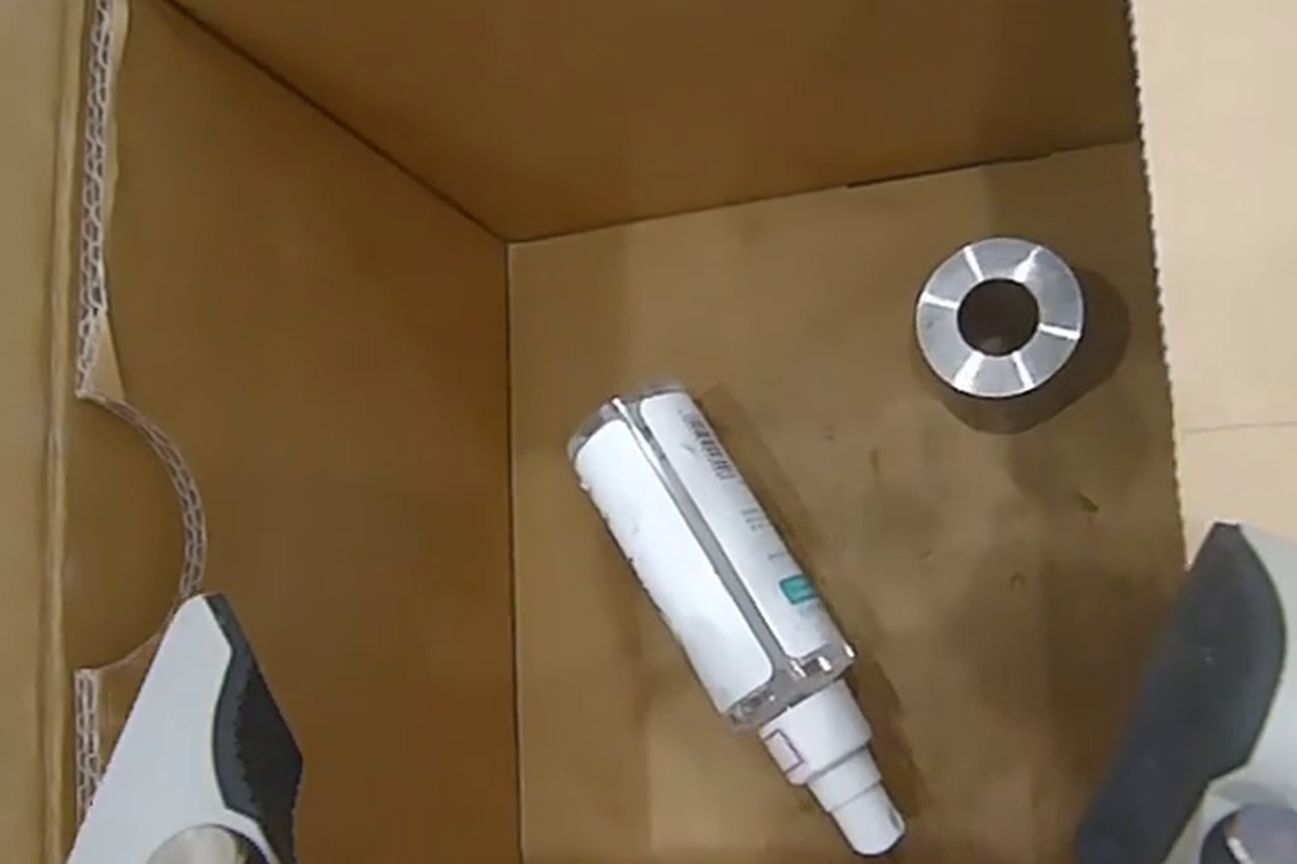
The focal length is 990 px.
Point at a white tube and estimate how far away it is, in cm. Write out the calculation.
Position in the image: (715, 585)
Edges: (615, 400), (890, 850)
Apparent span = √((890 - 615)² + (850 - 400)²) = 527 px
Physical span ≈ 14.1 cm
Depth = focal length × physical span / apparent span = 990 × 14.1 / 527 = 26.5 cm
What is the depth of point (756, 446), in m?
0.300
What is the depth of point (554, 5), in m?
0.219
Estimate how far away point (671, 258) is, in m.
0.315
